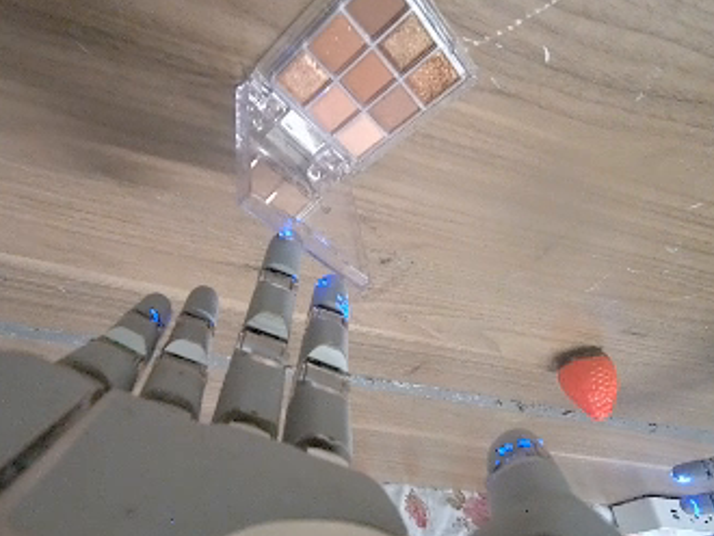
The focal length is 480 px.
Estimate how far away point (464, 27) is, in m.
0.193
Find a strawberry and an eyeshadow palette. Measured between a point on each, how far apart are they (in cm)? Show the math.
Strawberry: pixel (589, 381), depth ≈ 37.9 cm
Eyeshadow palette: pixel (362, 68), depth ≈ 19.7 cm
Difference across the image ≈ 25.0 cm
Depth difference = 37.9 - 19.7 = 18.2 cm
Straight-line distance = sqrt(difference across the image^2 + depth difference^2) = sqrt(25.0^2 + 18.2^2) = 30.9 cm
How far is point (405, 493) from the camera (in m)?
0.684
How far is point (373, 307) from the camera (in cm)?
34.6
